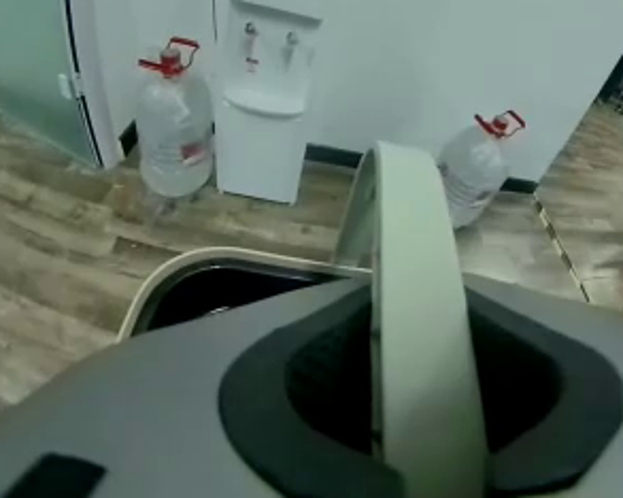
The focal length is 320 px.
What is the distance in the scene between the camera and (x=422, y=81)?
97.7 centimetres

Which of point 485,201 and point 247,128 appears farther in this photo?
point 485,201

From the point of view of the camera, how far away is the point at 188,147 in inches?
38.95

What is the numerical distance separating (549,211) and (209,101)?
160.7 centimetres

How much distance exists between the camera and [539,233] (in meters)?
1.27

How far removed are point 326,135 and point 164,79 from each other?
0.64m

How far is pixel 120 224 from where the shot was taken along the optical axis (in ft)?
3.57

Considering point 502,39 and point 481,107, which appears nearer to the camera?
point 502,39

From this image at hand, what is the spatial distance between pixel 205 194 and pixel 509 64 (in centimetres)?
121.2

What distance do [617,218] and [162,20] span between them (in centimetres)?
246.5

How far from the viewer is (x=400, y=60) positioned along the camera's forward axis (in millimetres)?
921

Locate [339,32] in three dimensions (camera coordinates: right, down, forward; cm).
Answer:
(5.5, -67.8, 87.5)

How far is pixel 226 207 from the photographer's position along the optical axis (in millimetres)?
1170

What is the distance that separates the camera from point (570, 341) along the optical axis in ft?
0.20

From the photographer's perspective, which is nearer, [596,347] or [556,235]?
[596,347]

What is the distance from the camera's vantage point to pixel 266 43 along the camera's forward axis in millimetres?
710

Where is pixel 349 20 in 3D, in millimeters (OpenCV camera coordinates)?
(84, -702, 831)

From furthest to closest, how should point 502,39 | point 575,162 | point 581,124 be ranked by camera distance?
point 581,124
point 575,162
point 502,39

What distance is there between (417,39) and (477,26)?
0.702 feet

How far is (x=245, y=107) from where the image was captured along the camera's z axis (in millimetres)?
849

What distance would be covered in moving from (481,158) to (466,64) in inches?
13.73

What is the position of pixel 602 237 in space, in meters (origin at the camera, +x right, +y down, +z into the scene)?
(1.501, 0.066, 1.298)

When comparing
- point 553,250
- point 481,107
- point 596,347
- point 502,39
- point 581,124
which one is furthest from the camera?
point 581,124
